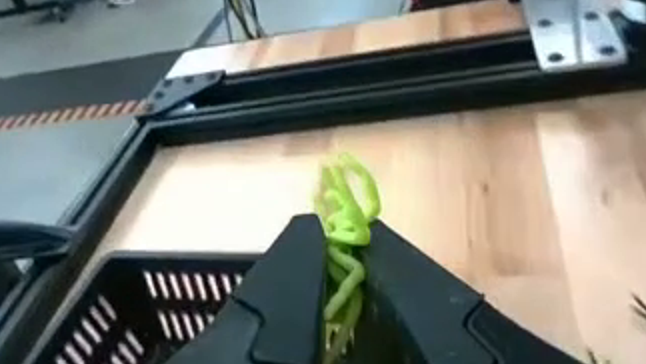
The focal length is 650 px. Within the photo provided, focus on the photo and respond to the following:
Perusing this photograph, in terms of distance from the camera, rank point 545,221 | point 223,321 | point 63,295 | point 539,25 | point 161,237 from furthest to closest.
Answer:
point 539,25, point 161,237, point 63,295, point 545,221, point 223,321

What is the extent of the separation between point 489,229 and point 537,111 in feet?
0.367

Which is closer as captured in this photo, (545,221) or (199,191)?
(545,221)

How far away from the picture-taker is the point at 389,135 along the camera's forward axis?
43.2 cm

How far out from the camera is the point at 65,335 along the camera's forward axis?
27.6 cm

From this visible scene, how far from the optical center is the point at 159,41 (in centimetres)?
311.5

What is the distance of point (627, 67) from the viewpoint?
402 millimetres

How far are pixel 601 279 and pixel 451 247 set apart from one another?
0.230 feet

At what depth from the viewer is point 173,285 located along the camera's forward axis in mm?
300

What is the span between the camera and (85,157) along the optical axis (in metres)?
2.336

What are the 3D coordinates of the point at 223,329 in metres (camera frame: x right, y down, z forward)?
(-0.011, 0.015, 0.068)

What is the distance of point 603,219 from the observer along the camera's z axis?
328 mm

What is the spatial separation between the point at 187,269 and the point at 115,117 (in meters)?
2.405

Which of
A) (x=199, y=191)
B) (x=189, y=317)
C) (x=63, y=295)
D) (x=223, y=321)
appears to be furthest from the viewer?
(x=199, y=191)

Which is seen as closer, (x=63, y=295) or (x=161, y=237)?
(x=63, y=295)

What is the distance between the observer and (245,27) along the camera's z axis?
102.3cm

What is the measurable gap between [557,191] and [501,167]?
37 millimetres

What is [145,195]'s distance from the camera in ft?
1.446

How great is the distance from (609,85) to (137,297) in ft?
1.001

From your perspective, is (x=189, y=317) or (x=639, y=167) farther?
(x=639, y=167)

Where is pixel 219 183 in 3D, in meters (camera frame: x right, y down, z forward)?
(-0.071, 0.000, 0.434)

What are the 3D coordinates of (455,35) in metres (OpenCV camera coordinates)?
(0.105, -0.118, 0.521)

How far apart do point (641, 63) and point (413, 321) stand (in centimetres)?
38.4
